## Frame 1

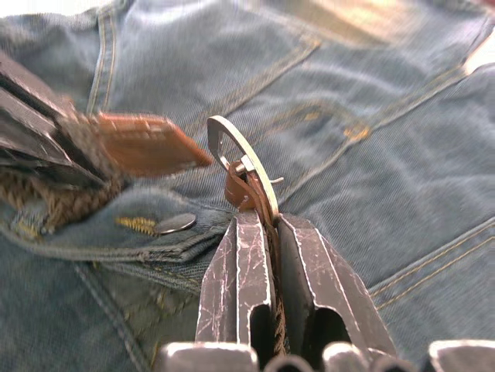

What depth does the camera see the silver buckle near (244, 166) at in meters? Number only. 0.106
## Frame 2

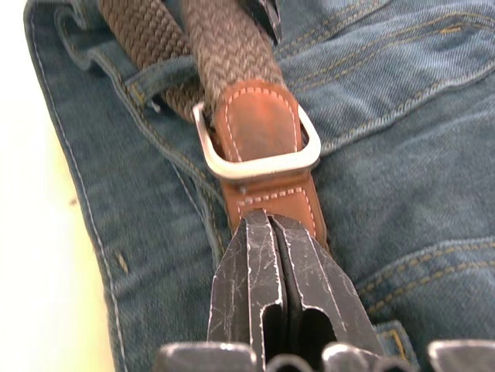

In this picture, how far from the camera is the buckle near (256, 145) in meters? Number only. 0.095
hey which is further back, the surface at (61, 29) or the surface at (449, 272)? surface at (61, 29)
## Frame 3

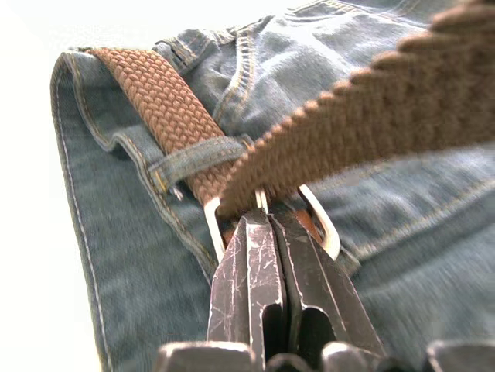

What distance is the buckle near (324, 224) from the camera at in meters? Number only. 0.107
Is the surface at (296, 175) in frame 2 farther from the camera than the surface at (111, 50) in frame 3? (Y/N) N.
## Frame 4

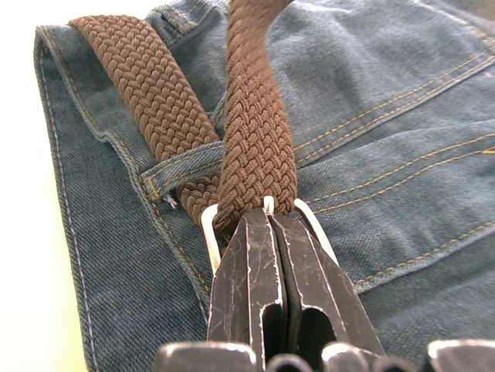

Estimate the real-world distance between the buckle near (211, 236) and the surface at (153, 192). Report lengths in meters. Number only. 0.038
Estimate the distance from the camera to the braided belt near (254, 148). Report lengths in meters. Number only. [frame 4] 0.100
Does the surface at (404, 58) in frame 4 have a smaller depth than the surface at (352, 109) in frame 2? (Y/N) N.
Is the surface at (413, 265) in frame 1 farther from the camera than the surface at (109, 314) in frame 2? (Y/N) Y.
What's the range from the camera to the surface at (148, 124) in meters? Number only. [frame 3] 0.141
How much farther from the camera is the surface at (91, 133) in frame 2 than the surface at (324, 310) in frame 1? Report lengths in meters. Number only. 0.075
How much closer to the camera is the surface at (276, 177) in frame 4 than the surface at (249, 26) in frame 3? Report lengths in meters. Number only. 0.125
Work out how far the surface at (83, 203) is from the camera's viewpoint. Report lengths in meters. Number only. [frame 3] 0.135
